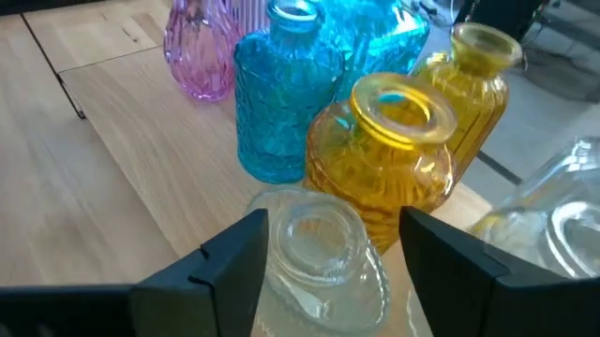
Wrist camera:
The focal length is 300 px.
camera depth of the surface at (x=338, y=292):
11.9 cm
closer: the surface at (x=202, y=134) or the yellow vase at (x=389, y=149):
The yellow vase at (x=389, y=149)
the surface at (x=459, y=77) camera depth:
15.5 cm
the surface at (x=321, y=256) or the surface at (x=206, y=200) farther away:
The surface at (x=206, y=200)
